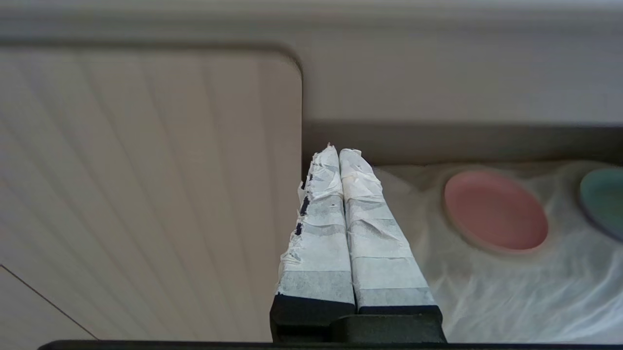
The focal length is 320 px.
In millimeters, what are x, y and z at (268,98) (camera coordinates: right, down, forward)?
(-35, -63, 247)

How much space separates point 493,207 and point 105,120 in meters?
0.660

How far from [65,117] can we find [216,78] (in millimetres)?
135

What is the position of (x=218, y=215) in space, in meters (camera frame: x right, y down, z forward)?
(-0.104, 0.040, 0.347)

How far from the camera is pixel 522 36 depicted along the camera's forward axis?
224 mm

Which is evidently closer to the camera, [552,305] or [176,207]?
[176,207]

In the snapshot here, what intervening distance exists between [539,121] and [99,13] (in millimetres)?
361

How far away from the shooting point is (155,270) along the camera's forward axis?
0.425 m

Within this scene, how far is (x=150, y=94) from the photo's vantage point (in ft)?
0.794

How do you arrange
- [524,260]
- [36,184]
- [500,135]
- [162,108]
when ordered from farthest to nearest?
[500,135]
[524,260]
[36,184]
[162,108]

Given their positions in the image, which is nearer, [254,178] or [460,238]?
[254,178]

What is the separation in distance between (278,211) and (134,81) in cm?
18.2

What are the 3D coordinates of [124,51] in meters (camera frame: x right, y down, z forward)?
(-0.133, -0.091, 0.220)

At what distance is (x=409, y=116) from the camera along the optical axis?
0.275m

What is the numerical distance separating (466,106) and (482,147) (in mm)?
557

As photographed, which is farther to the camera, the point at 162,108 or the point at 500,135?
the point at 500,135

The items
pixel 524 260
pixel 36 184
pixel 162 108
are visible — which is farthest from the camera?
pixel 524 260

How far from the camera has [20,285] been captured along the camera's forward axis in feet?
1.484

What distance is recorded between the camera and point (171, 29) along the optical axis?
0.699 ft

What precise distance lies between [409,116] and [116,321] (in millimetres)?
602

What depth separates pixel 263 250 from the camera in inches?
15.67

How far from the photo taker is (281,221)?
0.358 metres

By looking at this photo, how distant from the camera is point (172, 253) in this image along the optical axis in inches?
15.62
